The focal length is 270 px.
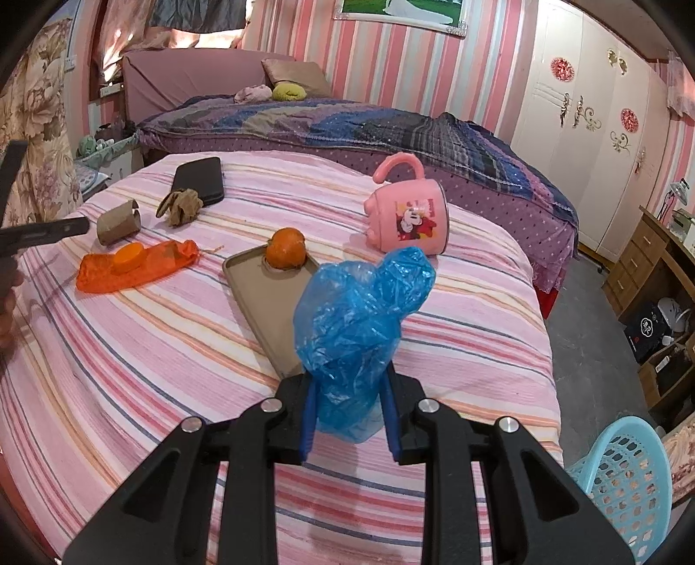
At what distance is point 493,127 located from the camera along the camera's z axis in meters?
1.99

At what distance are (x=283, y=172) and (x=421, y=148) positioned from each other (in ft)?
1.79

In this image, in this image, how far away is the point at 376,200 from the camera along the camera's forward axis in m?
0.24

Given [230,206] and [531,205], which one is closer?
[230,206]

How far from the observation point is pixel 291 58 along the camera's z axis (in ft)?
6.73

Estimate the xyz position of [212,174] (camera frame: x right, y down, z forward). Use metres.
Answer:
(-0.201, -0.164, 0.336)

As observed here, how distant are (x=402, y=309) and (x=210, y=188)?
0.32m

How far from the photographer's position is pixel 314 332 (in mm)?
96

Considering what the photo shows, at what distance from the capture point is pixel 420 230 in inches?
9.03

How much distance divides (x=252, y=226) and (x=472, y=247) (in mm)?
251

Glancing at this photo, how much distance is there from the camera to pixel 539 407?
5.78 inches

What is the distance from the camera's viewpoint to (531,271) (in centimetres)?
29.9

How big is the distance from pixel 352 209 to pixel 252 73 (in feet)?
7.73

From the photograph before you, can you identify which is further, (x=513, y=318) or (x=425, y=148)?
(x=425, y=148)

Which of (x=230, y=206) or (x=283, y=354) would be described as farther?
(x=230, y=206)

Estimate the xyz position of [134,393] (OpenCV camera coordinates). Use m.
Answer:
(-0.138, 0.070, 0.121)

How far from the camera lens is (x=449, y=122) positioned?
179.6 cm

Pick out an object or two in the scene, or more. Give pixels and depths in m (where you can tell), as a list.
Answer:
- crumpled blue plastic bag (356, 321): 0.091 m
- tube (118, 220)
- brown phone case (269, 304): 0.196 m
- bed (347, 126): 0.796 m
- light blue basket (626, 478)
- pink striped table cover (130, 391): 0.121 m
